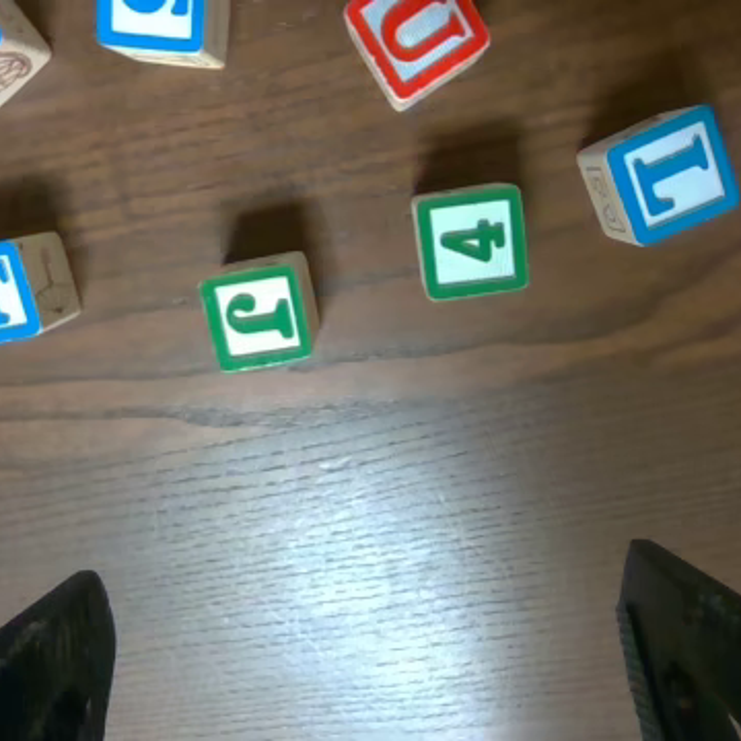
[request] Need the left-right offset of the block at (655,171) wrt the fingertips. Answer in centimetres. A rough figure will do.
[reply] From here, 9 centimetres right.
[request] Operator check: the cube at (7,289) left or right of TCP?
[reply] Left, judging by the image.
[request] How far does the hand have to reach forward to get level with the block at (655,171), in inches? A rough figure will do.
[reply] Close to 5 inches.
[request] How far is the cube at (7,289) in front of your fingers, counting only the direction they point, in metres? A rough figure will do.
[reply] I'd say 0.12 metres.
